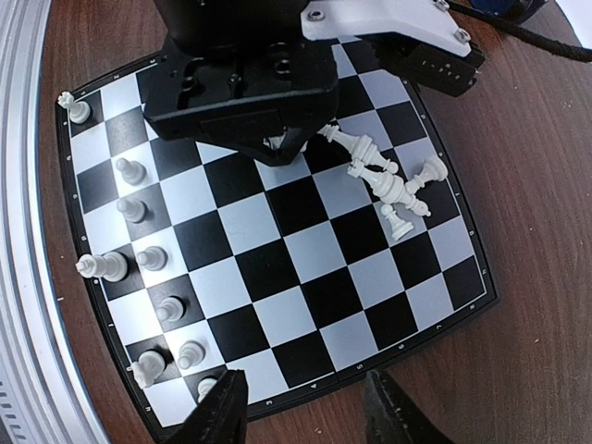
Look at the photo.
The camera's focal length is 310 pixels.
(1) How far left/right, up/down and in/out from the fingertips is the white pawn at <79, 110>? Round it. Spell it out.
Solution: Seventeen centimetres left / nine centimetres up / fourteen centimetres forward
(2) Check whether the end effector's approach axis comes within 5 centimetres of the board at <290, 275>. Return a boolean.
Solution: True
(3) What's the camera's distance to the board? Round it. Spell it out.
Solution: Nineteen centimetres
